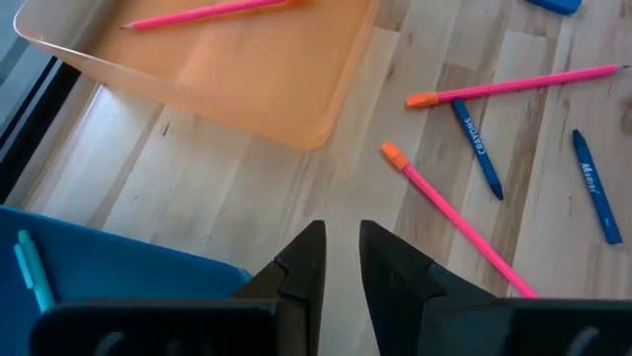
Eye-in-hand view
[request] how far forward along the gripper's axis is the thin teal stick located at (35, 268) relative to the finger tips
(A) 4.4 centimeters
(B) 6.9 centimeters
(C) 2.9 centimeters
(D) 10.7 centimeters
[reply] (D)
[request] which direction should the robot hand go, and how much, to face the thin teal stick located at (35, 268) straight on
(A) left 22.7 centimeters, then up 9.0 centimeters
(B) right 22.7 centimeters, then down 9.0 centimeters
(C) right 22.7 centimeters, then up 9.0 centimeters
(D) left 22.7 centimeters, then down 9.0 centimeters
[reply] (D)
